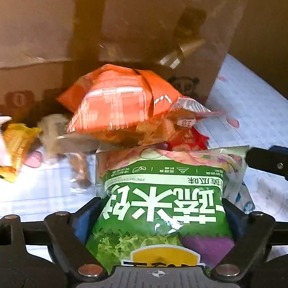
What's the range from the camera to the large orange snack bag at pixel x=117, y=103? 15.3 centimetres
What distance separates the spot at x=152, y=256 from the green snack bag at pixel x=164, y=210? 2.4 centimetres
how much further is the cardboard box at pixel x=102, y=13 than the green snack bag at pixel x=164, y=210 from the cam 8.0 centimetres
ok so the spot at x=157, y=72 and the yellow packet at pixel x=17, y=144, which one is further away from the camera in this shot The spot at x=157, y=72
